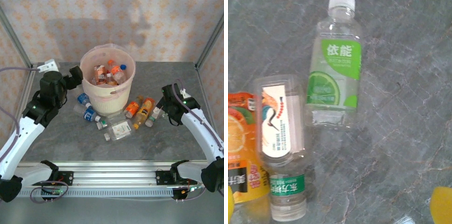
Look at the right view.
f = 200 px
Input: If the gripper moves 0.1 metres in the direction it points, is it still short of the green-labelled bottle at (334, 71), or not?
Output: Yes
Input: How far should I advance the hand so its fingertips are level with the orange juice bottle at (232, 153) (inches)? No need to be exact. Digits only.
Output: 4
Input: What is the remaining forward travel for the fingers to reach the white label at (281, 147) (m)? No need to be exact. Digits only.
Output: 0.11
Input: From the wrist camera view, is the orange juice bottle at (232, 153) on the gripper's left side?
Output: Yes
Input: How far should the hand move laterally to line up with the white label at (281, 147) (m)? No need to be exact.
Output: left 0.05
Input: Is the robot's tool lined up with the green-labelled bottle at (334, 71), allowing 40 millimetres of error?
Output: Yes
